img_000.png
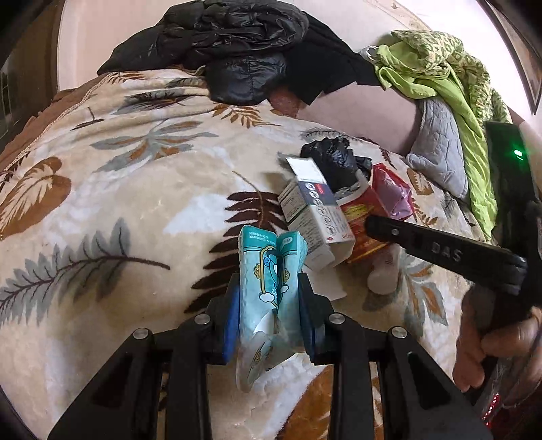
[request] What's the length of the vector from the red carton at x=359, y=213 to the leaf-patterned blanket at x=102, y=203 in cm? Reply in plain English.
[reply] About 23.8 cm.
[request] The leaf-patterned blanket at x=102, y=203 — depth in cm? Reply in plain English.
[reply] About 13.7 cm from the camera.
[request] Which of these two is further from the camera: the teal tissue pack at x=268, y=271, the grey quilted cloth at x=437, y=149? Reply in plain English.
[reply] The grey quilted cloth, by depth.
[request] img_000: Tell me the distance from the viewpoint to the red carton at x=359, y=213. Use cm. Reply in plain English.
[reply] The red carton at x=359, y=213 sits about 18.8 cm away.
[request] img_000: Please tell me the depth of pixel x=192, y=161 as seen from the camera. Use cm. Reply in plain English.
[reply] It's about 18.7 cm away.
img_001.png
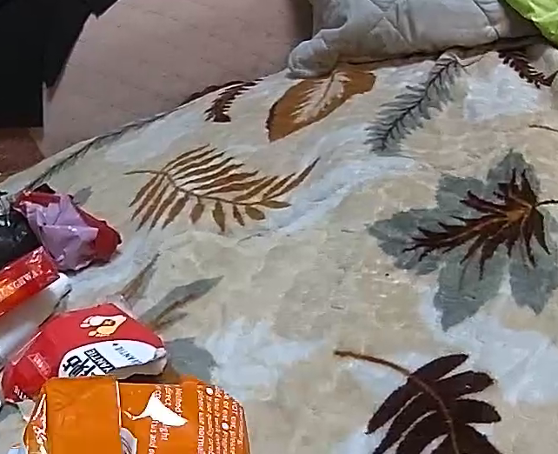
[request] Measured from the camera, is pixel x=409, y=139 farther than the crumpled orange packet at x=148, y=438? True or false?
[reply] true
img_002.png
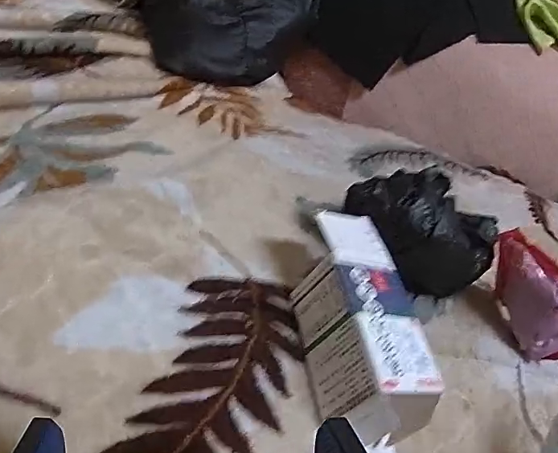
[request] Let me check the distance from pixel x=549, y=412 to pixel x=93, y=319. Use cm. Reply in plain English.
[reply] It comes to 25.6 cm.
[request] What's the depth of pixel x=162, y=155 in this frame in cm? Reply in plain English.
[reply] Depth: 31.3 cm.
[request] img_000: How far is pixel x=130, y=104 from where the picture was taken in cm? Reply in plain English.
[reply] It's about 26.1 cm away.
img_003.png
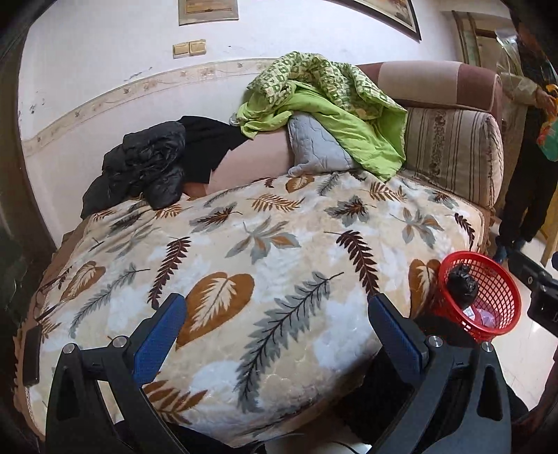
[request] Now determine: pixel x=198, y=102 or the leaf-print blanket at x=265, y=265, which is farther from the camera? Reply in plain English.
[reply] Pixel x=198, y=102 is further away.
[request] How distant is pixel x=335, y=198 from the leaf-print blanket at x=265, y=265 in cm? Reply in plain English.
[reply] Around 33.9 cm, point to point.
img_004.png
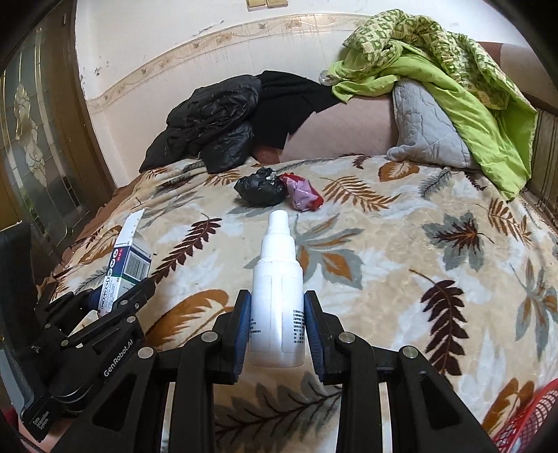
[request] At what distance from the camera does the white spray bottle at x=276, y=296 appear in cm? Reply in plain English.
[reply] Approximately 10.8 cm.
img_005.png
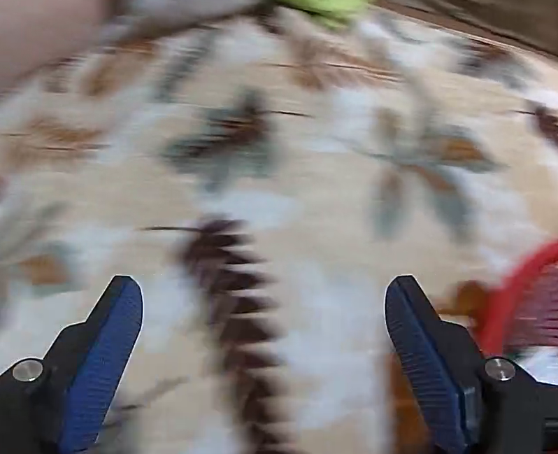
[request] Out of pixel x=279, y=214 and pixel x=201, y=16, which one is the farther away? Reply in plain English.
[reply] Pixel x=201, y=16 is the more distant one.
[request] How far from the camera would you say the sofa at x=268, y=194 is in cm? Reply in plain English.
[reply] The camera is 34.7 cm from the sofa at x=268, y=194.
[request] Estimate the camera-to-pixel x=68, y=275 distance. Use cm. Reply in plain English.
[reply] Close to 30.9 cm.
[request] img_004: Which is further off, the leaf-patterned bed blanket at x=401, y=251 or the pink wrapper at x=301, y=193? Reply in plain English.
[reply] The pink wrapper is further.
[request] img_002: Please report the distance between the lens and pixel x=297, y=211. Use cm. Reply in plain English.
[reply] It's about 32.3 cm away.
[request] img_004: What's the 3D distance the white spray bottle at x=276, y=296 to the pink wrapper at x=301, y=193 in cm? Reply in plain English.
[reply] roughly 25.0 cm
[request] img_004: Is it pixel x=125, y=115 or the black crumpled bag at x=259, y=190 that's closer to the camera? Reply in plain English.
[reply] The black crumpled bag at x=259, y=190.
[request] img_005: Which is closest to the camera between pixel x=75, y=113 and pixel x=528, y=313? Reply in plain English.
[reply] It's pixel x=528, y=313.
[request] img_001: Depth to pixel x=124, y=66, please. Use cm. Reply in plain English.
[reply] I'd estimate 64.0 cm.
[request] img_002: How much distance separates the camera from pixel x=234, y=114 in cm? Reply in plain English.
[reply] That's 40.5 cm.
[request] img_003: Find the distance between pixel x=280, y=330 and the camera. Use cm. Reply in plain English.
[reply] Somewhere near 26.6 cm.
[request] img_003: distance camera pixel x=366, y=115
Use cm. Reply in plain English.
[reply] Estimated at 81.1 cm.
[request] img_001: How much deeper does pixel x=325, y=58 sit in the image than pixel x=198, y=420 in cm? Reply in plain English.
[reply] Something like 45.4 cm.
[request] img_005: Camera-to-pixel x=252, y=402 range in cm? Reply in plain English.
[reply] It's 23.4 cm away.
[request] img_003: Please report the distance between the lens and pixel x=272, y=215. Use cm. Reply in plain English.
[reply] About 54.1 cm.
